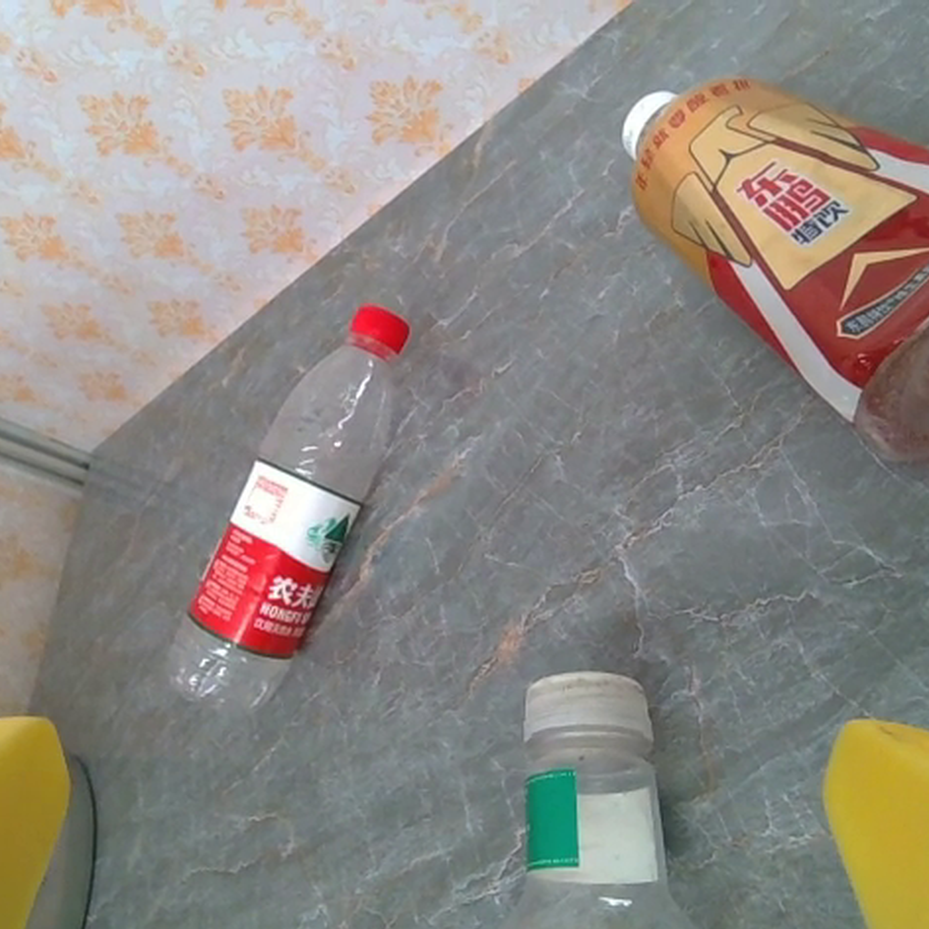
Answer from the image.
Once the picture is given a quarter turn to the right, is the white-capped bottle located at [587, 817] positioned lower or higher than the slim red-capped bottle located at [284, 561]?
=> lower
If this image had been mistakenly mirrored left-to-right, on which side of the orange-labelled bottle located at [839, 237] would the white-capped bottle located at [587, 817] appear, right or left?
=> right
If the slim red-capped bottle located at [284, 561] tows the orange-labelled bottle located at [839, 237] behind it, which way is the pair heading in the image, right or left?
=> left
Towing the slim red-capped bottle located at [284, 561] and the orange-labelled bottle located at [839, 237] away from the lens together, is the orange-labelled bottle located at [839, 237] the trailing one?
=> yes
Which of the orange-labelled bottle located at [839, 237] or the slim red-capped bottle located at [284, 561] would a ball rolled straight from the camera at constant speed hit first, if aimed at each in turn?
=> the orange-labelled bottle
